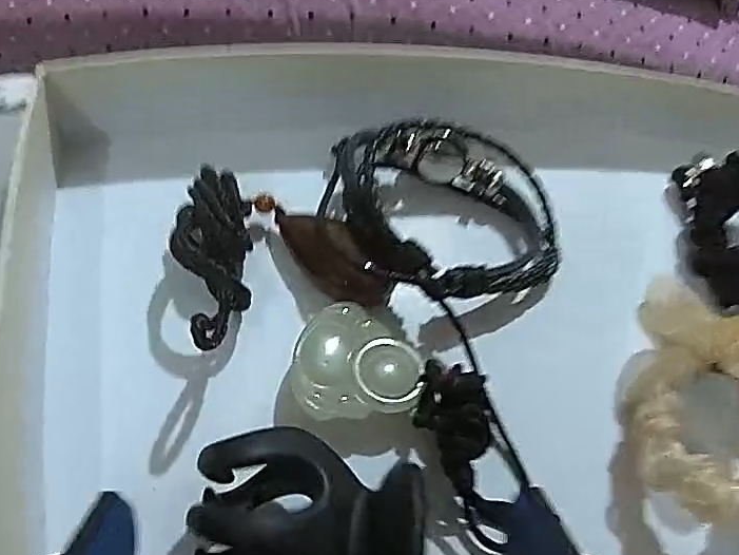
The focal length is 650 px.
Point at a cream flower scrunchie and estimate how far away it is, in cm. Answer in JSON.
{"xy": [708, 425], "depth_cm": 17.2}
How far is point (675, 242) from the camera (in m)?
0.215
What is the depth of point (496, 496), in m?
0.163
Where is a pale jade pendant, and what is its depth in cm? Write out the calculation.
Location: (350, 367)
Edges: (292, 351), (417, 392)
Size in the image = sqrt((417 - 292)**2 + (392 - 351)**2) = 132 px
Actual size ~ 3.3 cm
Distance from the camera = focal length * actual size / size in the image = 650 * 3.3 / 132 = 16.2 cm
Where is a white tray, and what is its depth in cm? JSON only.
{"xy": [7, 341], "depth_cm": 13.9}
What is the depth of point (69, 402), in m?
0.161
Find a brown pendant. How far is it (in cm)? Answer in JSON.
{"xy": [334, 256], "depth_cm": 18.2}
